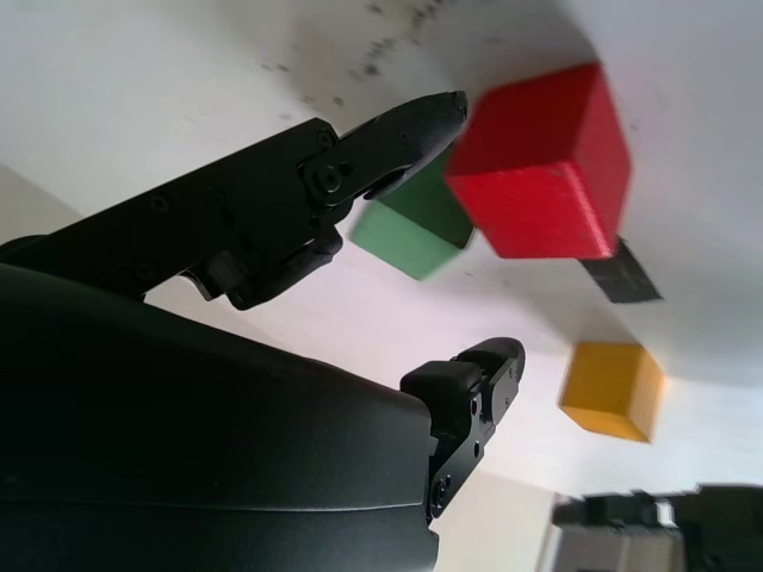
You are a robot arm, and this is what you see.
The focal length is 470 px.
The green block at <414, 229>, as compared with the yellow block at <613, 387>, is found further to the left in the image.
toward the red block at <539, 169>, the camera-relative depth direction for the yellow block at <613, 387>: closer
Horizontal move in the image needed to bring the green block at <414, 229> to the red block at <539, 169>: right.
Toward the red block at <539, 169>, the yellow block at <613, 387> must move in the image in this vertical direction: up.
